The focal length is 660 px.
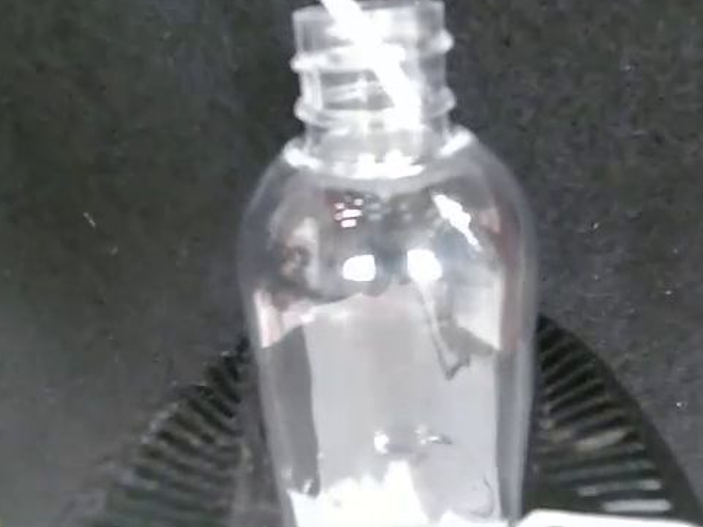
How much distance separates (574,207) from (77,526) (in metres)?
0.096

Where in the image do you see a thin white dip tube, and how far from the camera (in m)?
(335, 3), 0.109 m

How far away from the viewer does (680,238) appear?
12.6 cm

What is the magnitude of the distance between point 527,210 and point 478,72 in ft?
0.092

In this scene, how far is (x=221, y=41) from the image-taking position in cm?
11.4

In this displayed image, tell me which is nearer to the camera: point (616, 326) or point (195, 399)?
point (195, 399)

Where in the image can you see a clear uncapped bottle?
(386, 390)

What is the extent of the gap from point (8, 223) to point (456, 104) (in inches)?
3.57

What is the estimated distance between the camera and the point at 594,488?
0.086 m

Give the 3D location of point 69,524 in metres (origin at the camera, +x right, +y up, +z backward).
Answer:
(-0.034, -0.032, -0.083)

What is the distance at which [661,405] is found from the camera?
14.6 centimetres

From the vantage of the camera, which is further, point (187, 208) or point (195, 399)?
point (187, 208)

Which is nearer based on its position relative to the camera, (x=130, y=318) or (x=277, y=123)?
(x=277, y=123)

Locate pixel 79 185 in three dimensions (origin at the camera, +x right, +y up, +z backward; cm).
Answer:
(-5.2, 1.5, -12.9)

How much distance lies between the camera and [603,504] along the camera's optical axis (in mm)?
84

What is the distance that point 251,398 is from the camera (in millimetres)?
108

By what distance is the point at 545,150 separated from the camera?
0.119 m

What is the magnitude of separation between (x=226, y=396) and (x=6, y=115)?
0.067 metres

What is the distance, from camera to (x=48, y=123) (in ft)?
0.405
